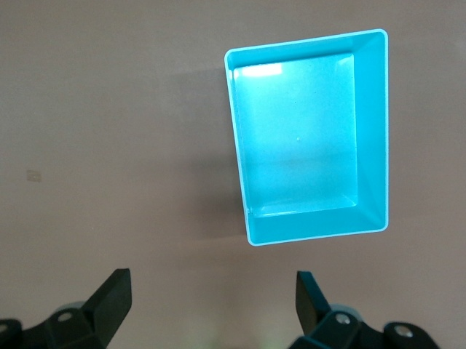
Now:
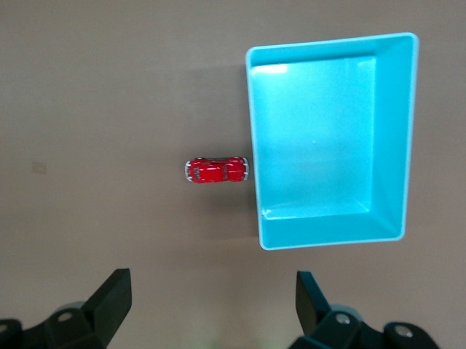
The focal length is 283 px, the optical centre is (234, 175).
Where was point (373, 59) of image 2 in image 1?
[352, 57]
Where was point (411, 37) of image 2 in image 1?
[382, 33]
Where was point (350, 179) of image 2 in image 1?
[336, 175]
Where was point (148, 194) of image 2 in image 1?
[140, 197]
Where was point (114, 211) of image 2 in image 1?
[108, 214]
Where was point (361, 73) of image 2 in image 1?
[341, 71]
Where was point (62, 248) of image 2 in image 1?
[59, 252]
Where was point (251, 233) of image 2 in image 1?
[241, 231]
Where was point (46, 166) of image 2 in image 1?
[40, 173]
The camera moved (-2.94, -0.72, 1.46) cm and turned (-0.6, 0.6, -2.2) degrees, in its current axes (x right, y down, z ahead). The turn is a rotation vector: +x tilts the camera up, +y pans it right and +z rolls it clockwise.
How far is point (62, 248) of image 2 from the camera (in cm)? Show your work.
In image 1: (59, 252)
Lens distortion: small
With the camera's turn undone = (59, 252) rotated by (0.6, -0.6, 2.2) degrees = (53, 242)
Disparity in x = 53 - 62 = -9 px, too small to triangulate
Estimated depth ≈ 59.0 cm
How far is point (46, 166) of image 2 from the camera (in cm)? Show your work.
In image 1: (40, 173)
Lens distortion: small
With the camera's turn undone = (40, 173) rotated by (0.6, -0.6, 2.2) degrees = (36, 162)
Disparity in x = 36 - 46 = -10 px
Pixels from centre = 36 - 234 = -198 px
Depth = (focal length × move right - pixels from centre × move ahead) / disparity = (283 × (-2.94) - (-198) × 1.46) / (-10) = (-832.02 - (-289.08)) / (-10) = -542.94 / (-10) = 54.3 cm
